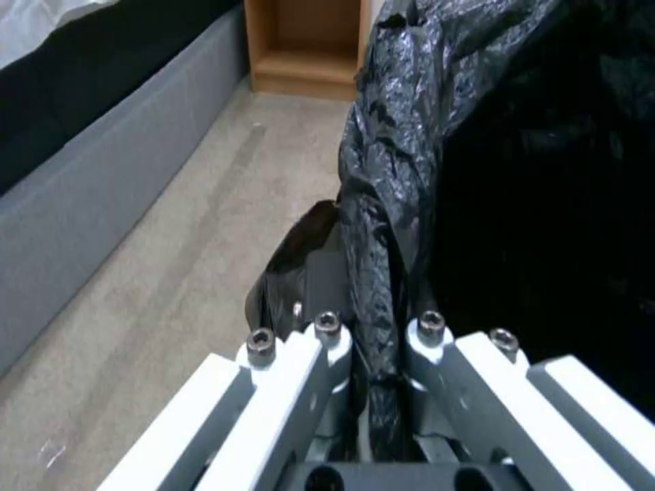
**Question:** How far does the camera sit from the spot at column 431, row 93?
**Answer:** 11.6 centimetres or so.

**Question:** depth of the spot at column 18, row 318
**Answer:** Close to 52.7 centimetres.

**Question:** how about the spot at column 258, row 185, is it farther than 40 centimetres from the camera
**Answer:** Yes

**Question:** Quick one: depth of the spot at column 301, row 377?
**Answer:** Somewhere near 7.8 centimetres.

